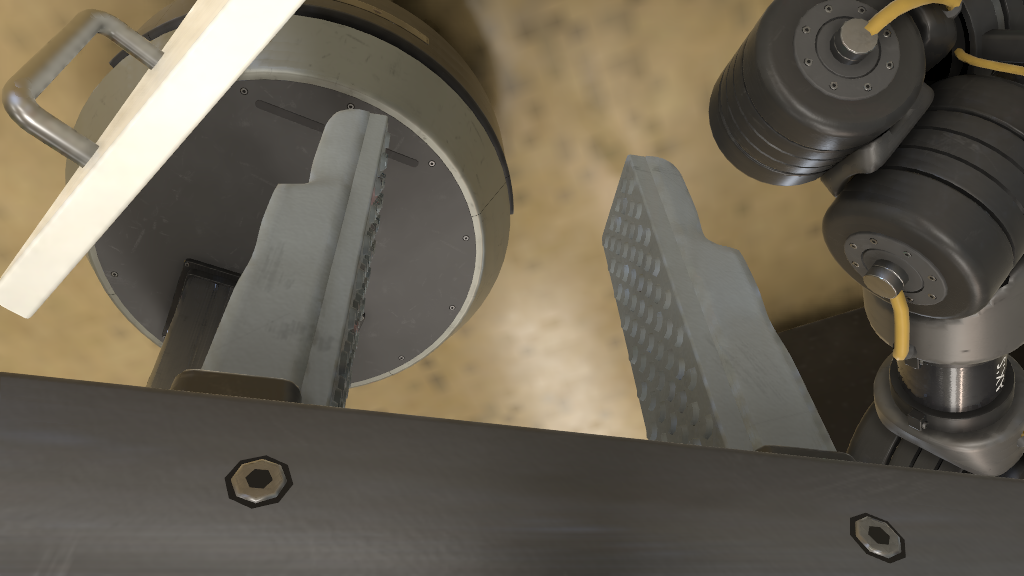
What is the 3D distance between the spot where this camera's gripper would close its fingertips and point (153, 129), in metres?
0.173

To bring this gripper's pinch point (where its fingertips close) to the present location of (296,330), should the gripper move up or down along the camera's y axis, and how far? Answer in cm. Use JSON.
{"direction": "down", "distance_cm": 2.6}

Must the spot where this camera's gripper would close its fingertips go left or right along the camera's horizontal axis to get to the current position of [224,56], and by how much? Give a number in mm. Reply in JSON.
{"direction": "left", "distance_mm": 92}

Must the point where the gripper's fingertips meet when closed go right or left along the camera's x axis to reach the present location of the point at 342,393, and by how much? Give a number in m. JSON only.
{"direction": "left", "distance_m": 0.018}

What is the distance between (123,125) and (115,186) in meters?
0.023

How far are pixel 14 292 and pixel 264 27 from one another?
0.498 feet

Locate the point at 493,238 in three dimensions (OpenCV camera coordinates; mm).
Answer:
(-24, -64, 1015)

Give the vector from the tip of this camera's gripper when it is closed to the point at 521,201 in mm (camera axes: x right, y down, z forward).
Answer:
(17, -117, 1103)

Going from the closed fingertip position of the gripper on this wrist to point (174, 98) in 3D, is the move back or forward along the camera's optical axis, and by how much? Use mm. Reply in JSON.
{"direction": "forward", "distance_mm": 113}

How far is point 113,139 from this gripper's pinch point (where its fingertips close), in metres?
0.193

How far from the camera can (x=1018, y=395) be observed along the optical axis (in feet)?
1.387

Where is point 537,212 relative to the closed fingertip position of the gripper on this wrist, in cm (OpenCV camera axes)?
(4.3, -10.1, 111.8)

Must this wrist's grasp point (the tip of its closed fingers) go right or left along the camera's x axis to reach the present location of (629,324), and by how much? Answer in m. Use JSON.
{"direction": "right", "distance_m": 0.022}

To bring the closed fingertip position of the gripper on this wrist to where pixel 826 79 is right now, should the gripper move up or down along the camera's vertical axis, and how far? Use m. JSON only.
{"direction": "up", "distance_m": 0.062}

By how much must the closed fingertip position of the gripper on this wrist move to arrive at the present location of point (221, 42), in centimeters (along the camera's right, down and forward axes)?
(-9.2, -5.9, 10.3)

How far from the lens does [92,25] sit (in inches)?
15.55

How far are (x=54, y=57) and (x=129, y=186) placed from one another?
0.123 m

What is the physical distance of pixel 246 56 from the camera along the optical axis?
0.845 ft

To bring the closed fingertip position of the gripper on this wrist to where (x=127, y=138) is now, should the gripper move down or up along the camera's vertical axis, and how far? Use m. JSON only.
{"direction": "up", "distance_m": 0.031}

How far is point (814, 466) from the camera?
2.80 inches
